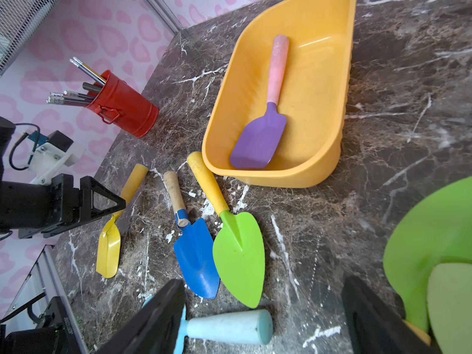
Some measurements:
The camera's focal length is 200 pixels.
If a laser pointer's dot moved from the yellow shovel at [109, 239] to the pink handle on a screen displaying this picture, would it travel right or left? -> right
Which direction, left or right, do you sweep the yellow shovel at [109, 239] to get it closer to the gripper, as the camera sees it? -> right
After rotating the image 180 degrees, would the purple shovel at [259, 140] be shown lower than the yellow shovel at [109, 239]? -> yes
